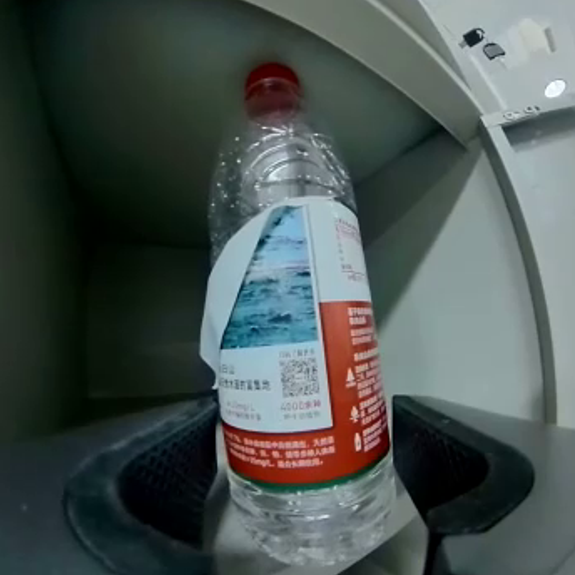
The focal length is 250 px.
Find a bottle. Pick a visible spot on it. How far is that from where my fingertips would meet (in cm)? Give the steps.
Where the fingertips would meet: at (322, 399), depth ≈ 11.0 cm
Bottle: at (301, 403), depth ≈ 6.1 cm
Forward = object depth - fingertip depth = 6.1 - 11.0 = -4.9 cm
Right of the fingertips ≈ -0.9 cm
Down from the fingertips ≈ -2.3 cm
Distance = √(forward² + right² + down²) = √((-4.9)² + (-0.9)² + (-2.3)²) = 5.5 cm
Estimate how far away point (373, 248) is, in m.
0.244
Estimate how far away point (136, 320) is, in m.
0.328
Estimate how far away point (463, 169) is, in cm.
16.5
